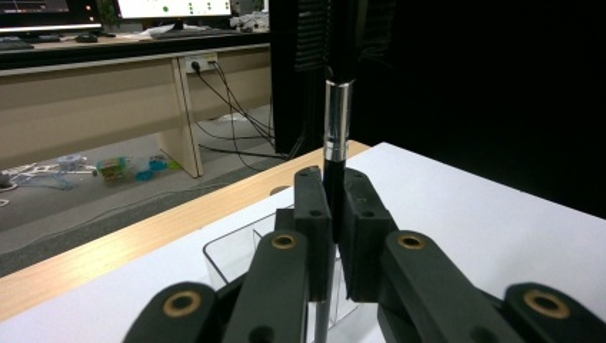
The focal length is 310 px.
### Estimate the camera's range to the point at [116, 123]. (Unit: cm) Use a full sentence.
From where the picture was taken, the point at [116, 123] is about 142.0 centimetres away.

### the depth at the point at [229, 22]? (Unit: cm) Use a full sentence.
The distance between the lens and the point at [229, 22] is 181.4 centimetres.

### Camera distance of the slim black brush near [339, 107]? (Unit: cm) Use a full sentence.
The depth of the slim black brush near [339, 107] is 8.6 centimetres.

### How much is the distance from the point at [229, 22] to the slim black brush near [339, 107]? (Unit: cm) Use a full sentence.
The direct distance between the point at [229, 22] and the slim black brush near [339, 107] works out to 198.2 centimetres.

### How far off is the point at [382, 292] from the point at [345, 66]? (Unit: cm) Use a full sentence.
In the real scene, the point at [345, 66] and the point at [382, 292] are separated by 5.9 centimetres, point to point.

